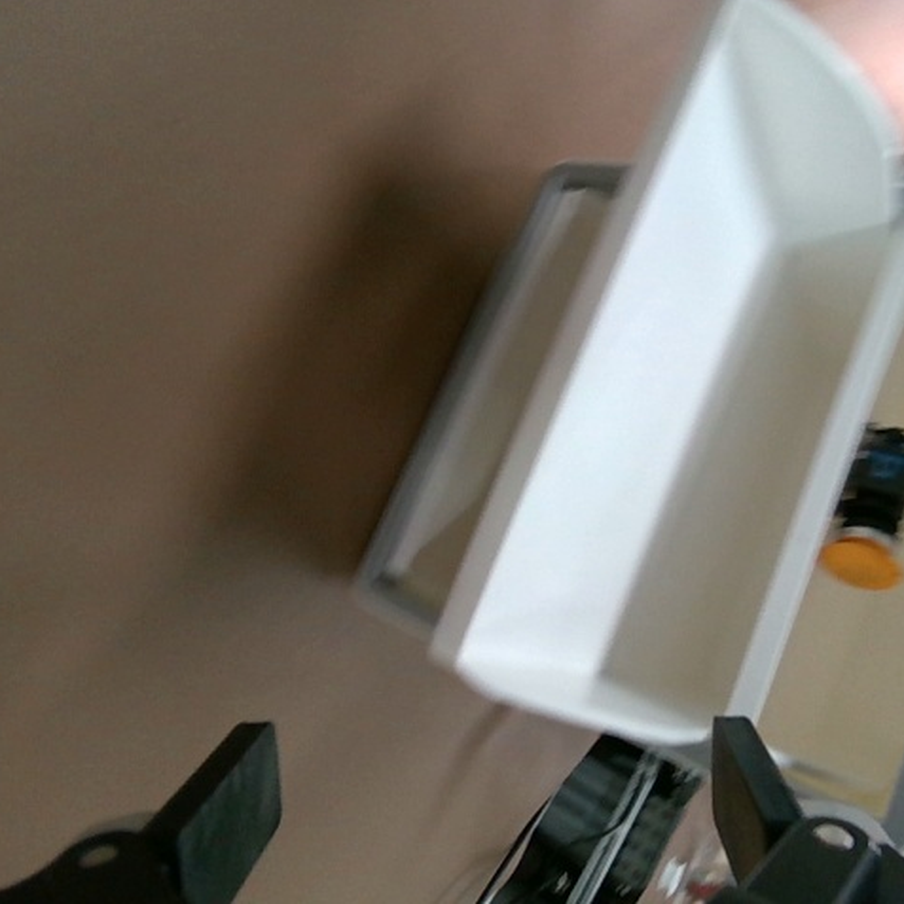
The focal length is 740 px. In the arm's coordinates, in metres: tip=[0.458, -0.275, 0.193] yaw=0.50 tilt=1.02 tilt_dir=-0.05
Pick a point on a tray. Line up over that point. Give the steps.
Tray: at (694, 486)
Spot straight below the gripper: (65, 469)
Error right in the image ~ 0.201 m
Error up in the image ~ -0.061 m
Image right, in the arm's axes = (cos(yaw), sin(yaw)) = (cos(0.50), sin(0.50)) = (0.878, 0.479)
Image up, in the arm's axes = (-sin(yaw), cos(yaw)) = (-0.479, 0.878)
Move = error right * image right + error up * image up = 0.201 * (0.878, 0.479) + (-0.061) * (-0.479, 0.878) = (0.206, 0.043) m
Target = tip + move = (0.458, -0.275) + (0.206, 0.043) = (0.664, -0.232) m
Length of the move = sqrt(0.206**2 + 0.043**2) = 0.210 m
Lined up to begin with (within 0.02 m)? 0.210 >= 0.02, so no
